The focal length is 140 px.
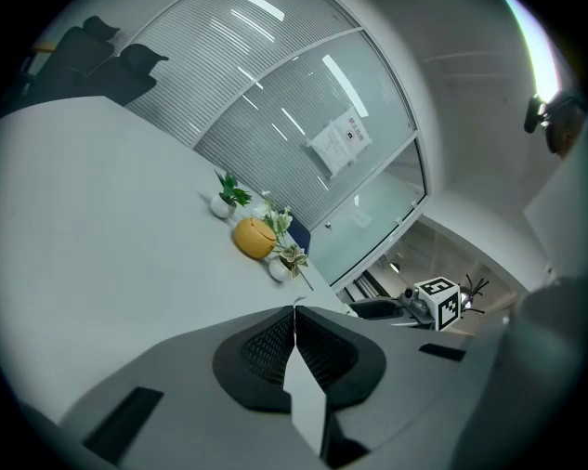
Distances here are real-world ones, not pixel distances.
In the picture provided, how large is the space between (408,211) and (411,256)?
2562 millimetres

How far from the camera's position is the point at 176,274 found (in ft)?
0.444

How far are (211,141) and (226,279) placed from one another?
944mm

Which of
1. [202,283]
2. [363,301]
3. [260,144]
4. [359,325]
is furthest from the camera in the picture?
[260,144]

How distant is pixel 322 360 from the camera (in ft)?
0.224

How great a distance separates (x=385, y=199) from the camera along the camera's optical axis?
178.9 centimetres

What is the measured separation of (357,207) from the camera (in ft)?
6.499

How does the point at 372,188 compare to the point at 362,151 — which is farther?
the point at 372,188

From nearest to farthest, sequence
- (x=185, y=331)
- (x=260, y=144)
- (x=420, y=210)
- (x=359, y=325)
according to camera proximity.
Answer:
(x=359, y=325) → (x=185, y=331) → (x=260, y=144) → (x=420, y=210)

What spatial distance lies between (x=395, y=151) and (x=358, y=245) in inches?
47.89

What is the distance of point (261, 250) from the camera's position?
291 millimetres

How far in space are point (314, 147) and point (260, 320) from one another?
1083 millimetres

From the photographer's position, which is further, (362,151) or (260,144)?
(362,151)

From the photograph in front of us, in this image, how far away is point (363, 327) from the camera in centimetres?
6.4

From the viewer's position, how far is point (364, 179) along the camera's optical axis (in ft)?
3.786

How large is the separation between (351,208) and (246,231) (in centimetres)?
203.2

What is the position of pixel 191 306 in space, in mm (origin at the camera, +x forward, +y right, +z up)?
(124, -112, -79)

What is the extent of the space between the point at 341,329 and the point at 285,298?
0.783 ft

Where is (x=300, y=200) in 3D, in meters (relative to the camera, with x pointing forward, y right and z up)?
(1.104, 0.052, 0.279)

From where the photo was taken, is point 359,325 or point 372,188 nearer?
point 359,325

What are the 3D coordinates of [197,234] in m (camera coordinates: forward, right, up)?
(0.216, -0.167, 0.001)

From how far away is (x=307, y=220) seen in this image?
122.2 cm

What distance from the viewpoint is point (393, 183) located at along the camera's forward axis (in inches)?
70.22
